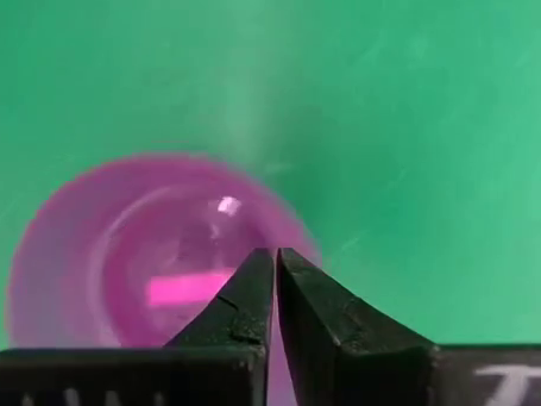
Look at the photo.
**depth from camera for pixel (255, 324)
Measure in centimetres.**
6 centimetres

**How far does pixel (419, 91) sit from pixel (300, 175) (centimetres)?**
6 centimetres

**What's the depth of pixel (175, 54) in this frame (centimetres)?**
18 centimetres

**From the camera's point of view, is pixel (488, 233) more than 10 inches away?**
no

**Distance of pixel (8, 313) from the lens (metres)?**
0.18 metres

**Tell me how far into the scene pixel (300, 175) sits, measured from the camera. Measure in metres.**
0.18 metres

